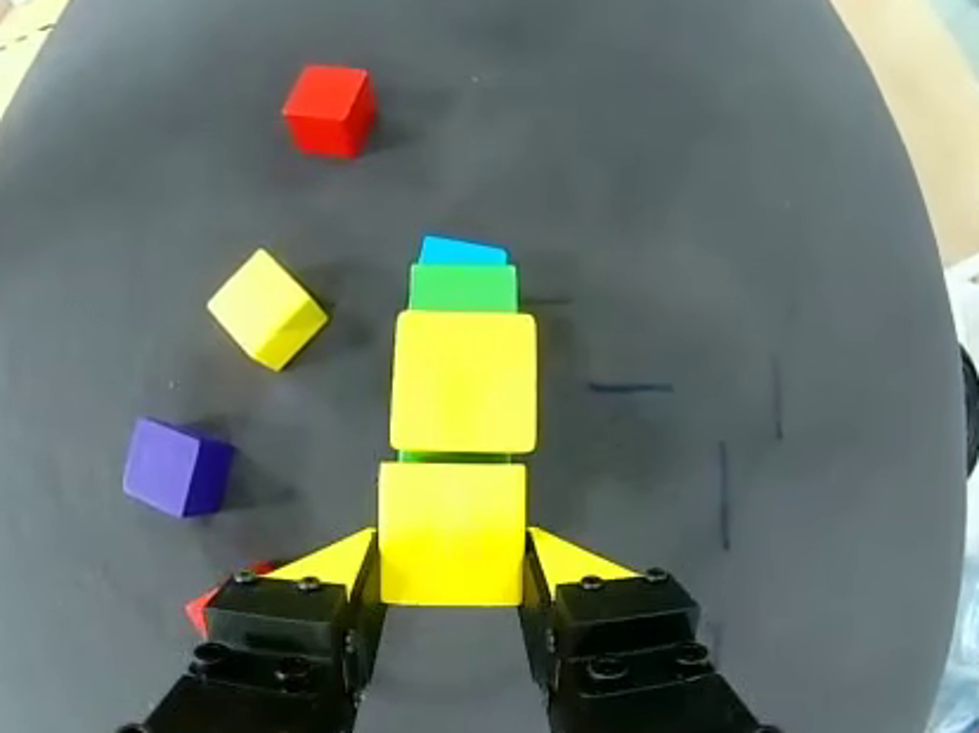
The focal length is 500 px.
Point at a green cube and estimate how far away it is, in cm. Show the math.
Pixel: (441, 287)
Endpoints: (410, 288), (516, 288)
Size in the image = 516 - 410 = 106 px
Real size ≈ 3.0 cm
Distance from the camera = focal length * real size / size in the image = 500 * 3.0 / 106 = 14.2 cm
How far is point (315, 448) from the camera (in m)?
0.186
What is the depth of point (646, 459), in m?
0.190
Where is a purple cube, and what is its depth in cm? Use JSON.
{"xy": [178, 466], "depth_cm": 15.2}
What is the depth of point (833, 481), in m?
0.190
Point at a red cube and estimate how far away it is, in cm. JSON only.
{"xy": [329, 109], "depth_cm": 18.7}
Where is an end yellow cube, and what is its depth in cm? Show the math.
Pixel: (450, 519)
Endpoints: (379, 532), (523, 536)
Size in the image = sqrt((523 - 379)^2 + (536 - 532)^2) = 144 px
Real size ≈ 2.8 cm
Distance from the camera = focal length * real size / size in the image = 500 * 2.8 / 144 = 9.7 cm
